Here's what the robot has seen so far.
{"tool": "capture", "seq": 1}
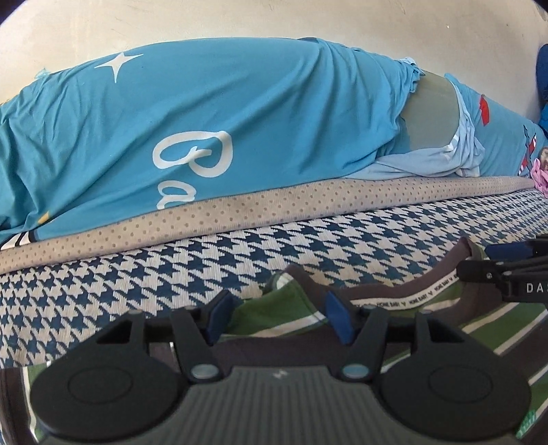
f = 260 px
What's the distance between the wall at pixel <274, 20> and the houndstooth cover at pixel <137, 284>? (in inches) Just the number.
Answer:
13.2
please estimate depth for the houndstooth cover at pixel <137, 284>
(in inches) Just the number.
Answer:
6.8
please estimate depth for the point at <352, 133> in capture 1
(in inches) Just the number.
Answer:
10.1
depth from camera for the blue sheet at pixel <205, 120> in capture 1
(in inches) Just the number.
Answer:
8.3
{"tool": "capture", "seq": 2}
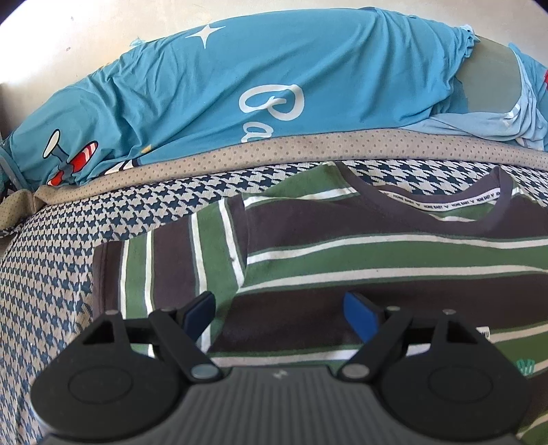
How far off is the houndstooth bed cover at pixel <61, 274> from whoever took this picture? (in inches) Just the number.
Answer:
8.5
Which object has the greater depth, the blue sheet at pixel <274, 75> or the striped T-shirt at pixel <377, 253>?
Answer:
blue sheet
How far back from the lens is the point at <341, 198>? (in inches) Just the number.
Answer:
8.2
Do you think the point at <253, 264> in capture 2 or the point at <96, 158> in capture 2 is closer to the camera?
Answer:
point at <253, 264> in capture 2
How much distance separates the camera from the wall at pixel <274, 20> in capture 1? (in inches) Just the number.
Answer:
9.5
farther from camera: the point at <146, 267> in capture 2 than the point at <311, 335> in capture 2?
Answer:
yes
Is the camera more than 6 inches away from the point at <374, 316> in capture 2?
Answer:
no
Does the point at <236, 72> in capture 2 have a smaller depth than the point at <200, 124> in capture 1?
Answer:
no
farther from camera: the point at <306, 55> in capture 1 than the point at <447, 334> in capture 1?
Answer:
yes
